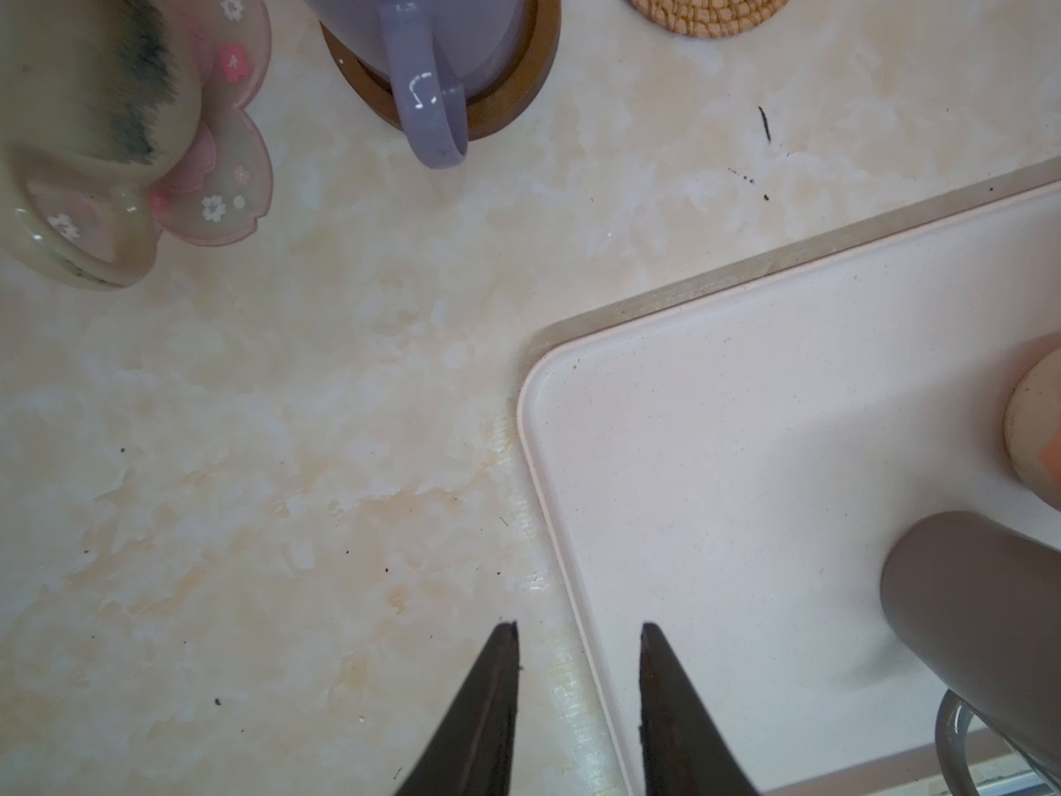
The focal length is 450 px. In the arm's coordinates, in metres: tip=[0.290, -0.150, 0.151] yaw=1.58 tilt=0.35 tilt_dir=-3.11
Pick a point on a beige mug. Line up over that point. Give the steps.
Beige mug: at (76, 89)
Spot straight below the gripper: (574, 462)
Offset right in the picture ≈ -0.165 m
Offset up in the picture ≈ 0.138 m
Picture right, in the arm's axes = (cos(yaw), sin(yaw)) = (cos(1.58), sin(1.58)) = (-0.009, 1.000)
Picture up, in the arm's axes = (-sin(yaw), cos(yaw)) = (-1.000, -0.009)
Move = offset right × picture right + offset up × picture up = -0.165 × (-0.009, 1.000) + 0.138 × (-1.000, -0.009) = (-0.137, -0.166) m
Goal = tip + move = (0.290, -0.150) + (-0.137, -0.166) = (0.153, -0.316) m
Distance to move = √((-0.137)² + (-0.166)²) = 0.215 m
Lined up before moving (within 0.02 m)? 0.215 ≥ 0.02, so no
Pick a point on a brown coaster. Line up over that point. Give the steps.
Brown coaster: at (491, 109)
Spot straight below the gripper: (574, 462)
Offset right in the picture ≈ -0.038 m
Offset up in the picture ≈ 0.158 m
Picture right, in the arm's axes = (cos(yaw), sin(yaw)) = (cos(1.58), sin(1.58)) = (-0.009, 1.000)
Picture up, in the arm's axes = (-sin(yaw), cos(yaw)) = (-1.000, -0.009)
Move = offset right × picture right + offset up × picture up = -0.038 × (-0.009, 1.000) + 0.158 × (-1.000, -0.009) = (-0.158, -0.039) m
Goal = tip + move = (0.290, -0.150) + (-0.158, -0.039) = (0.132, -0.189) m
Distance to move = √((-0.158)² + (-0.039)²) = 0.163 m
Lined up before moving (within 0.02 m)? 0.163 ≥ 0.02, so no
